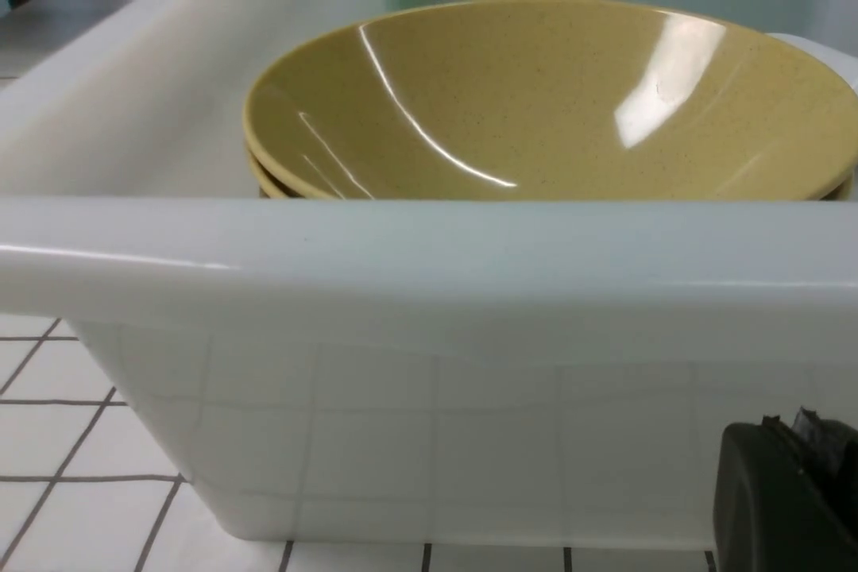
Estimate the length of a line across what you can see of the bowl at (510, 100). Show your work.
Real size ≈ 22.1 cm
Opposite edges: (247, 100), (857, 100)
Size in pixels = 857 - 247 = 610 px
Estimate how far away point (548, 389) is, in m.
0.18
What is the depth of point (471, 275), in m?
0.14
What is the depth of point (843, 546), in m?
0.08
